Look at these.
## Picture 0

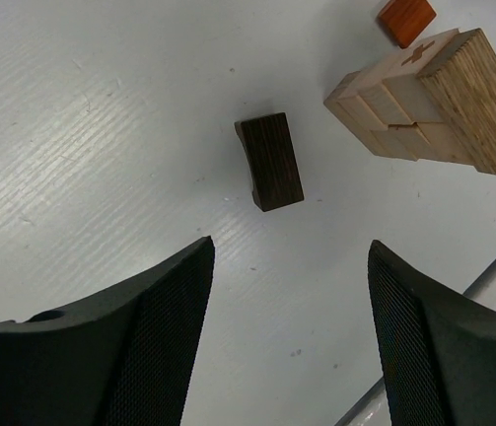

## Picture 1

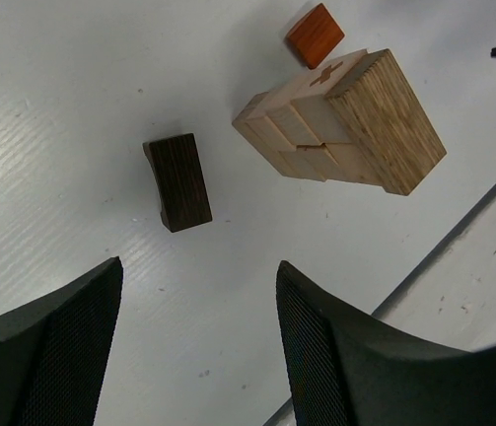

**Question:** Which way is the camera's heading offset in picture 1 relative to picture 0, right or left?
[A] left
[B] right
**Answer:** B

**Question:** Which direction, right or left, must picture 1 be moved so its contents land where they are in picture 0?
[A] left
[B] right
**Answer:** B

